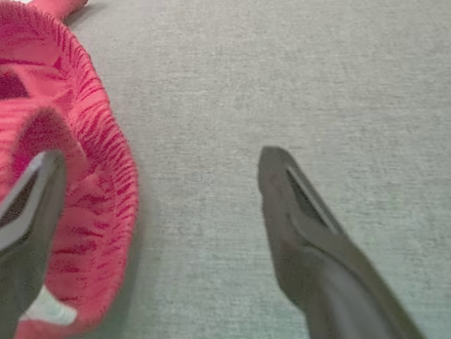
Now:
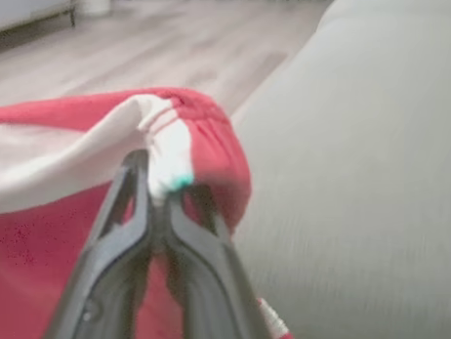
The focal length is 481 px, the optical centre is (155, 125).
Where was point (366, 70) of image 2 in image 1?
out of view
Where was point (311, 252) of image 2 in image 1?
out of view
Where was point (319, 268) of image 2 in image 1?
out of view
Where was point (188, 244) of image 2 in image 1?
on the gripper
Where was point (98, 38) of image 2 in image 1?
out of view
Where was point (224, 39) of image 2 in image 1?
out of view
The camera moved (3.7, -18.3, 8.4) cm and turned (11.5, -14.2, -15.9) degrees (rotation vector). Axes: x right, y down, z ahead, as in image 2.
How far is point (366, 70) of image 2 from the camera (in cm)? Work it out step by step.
Match in image 1: out of view, so can't triangulate
Estimated depth ≈ 83.6 cm
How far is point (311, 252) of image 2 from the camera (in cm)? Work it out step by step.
Match in image 1: out of view, so can't triangulate
Estimated depth ≈ 45.1 cm
